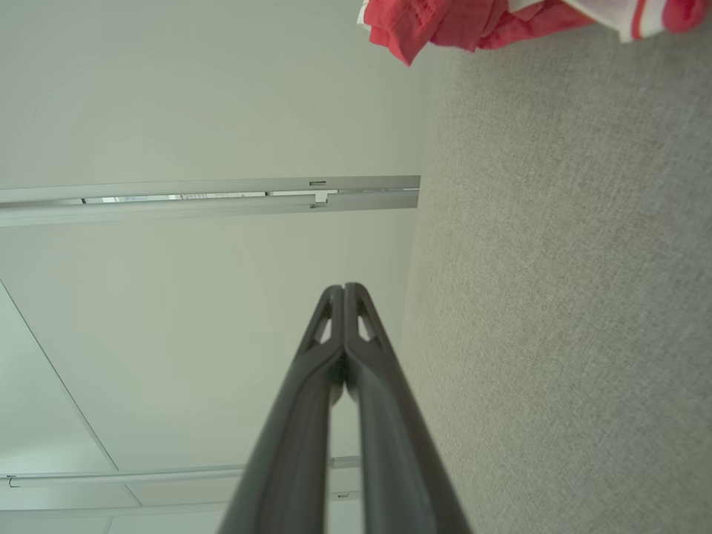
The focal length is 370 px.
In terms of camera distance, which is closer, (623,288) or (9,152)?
(623,288)

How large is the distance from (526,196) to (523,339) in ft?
0.276

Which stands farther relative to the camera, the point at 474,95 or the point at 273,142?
the point at 273,142

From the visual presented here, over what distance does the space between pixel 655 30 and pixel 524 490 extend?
24.1 cm

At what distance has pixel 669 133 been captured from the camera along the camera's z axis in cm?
13.4

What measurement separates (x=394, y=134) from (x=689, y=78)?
0.620 metres

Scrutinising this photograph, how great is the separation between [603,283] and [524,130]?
0.328ft

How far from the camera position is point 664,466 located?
0.143 m

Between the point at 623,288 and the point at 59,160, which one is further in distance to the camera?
the point at 59,160

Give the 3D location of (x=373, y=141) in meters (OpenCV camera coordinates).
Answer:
(0.034, -0.242, 0.712)

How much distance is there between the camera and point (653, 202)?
0.142 metres

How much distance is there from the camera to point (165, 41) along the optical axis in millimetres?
565

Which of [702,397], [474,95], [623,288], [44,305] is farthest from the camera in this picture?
[44,305]

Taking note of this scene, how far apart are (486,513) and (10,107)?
88.3cm

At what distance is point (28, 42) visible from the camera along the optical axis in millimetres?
530

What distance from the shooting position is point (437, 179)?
0.356 m

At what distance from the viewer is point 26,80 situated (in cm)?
55.5

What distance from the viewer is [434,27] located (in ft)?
0.486

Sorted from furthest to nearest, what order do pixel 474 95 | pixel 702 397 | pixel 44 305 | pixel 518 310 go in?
pixel 44 305 > pixel 474 95 > pixel 518 310 > pixel 702 397

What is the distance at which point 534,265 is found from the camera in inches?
8.33

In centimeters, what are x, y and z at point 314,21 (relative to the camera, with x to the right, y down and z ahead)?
(-6.7, -40.2, 58.9)

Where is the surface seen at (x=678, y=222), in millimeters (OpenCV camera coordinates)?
(115, -16, 133)

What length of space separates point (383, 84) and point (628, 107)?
578 mm
